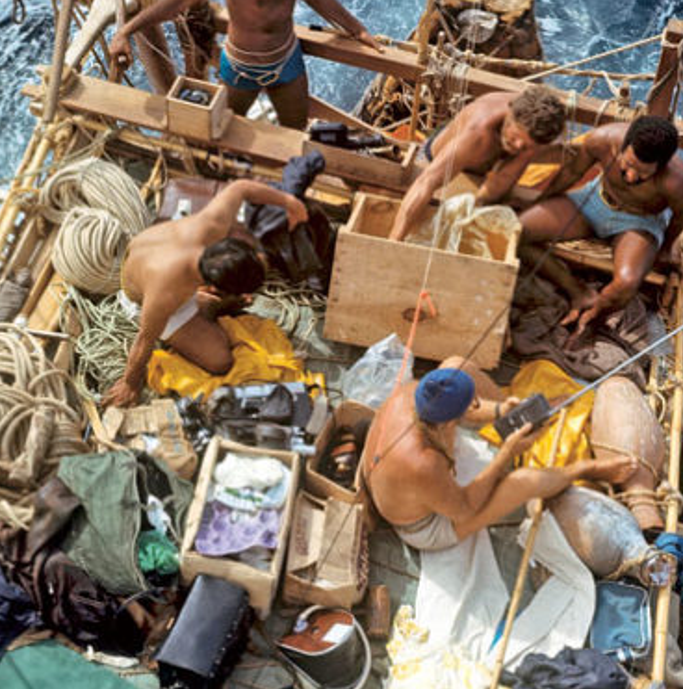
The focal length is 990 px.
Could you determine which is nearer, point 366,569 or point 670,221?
point 366,569

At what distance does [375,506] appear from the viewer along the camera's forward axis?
567cm

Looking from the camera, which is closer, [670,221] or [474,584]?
[474,584]

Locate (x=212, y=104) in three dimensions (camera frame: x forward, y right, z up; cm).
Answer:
(699, -91, 169)

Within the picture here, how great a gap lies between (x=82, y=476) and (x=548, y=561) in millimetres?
2661

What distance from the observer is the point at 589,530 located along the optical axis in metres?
5.50

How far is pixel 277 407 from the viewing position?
19.9 ft

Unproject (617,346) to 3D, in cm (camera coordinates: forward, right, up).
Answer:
(674, 191, -1)

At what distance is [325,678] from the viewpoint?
5.32 m

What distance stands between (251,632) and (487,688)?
1308 millimetres

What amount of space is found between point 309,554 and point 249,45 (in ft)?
13.7

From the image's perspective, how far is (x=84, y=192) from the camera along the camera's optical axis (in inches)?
273

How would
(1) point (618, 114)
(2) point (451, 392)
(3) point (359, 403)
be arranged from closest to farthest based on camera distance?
(2) point (451, 392), (3) point (359, 403), (1) point (618, 114)

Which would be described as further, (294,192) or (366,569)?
(294,192)

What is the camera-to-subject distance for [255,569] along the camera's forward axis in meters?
5.26

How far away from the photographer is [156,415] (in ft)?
19.8

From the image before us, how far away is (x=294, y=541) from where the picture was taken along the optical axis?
17.9ft

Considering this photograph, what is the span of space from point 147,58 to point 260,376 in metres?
3.75

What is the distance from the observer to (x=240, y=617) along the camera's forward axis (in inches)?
203

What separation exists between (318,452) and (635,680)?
2188 mm

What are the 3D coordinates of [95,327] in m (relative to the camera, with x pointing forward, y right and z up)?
(6.55, -1.61, 0.11)

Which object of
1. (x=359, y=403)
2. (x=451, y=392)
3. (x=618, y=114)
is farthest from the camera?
(x=618, y=114)

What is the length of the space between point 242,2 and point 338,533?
13.6 feet
